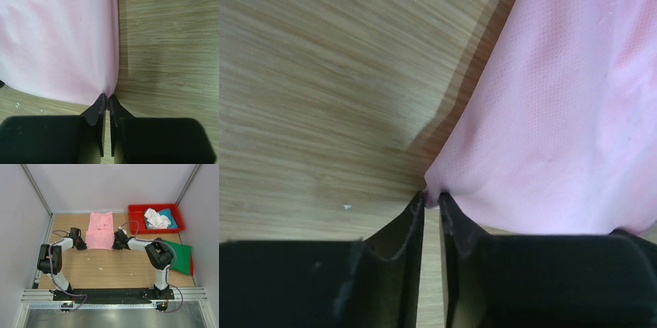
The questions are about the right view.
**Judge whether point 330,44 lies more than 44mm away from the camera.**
Yes

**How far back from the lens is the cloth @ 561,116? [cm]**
Around 14.9cm

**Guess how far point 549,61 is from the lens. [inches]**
Around 5.1in

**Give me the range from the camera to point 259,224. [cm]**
Around 12.4cm

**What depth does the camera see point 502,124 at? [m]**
Around 0.139m

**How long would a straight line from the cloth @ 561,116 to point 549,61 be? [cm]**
Around 3.3cm

